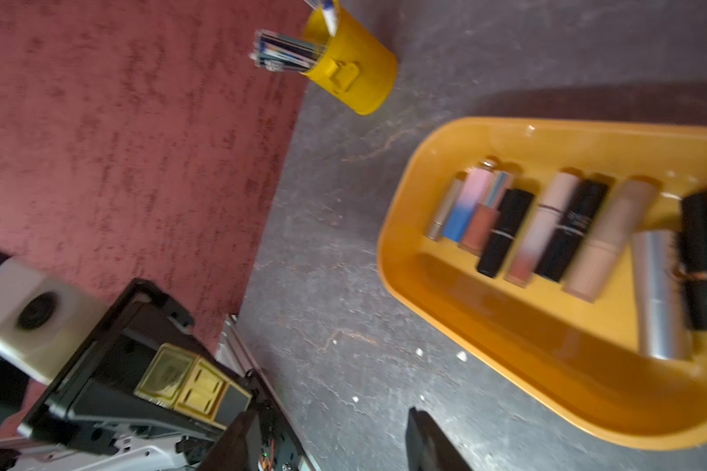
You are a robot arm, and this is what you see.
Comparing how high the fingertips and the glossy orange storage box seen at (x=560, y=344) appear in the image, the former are lower.
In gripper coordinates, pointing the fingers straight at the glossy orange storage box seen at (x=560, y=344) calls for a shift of 183 millimetres right and 74 millimetres down.
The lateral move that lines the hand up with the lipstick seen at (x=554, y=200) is 181 millimetres right.
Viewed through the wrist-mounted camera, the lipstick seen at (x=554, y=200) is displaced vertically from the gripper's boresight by 20 millimetres up.
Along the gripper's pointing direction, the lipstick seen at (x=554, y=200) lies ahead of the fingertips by 174 millimetres.
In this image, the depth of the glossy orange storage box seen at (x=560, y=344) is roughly 236 millimetres.
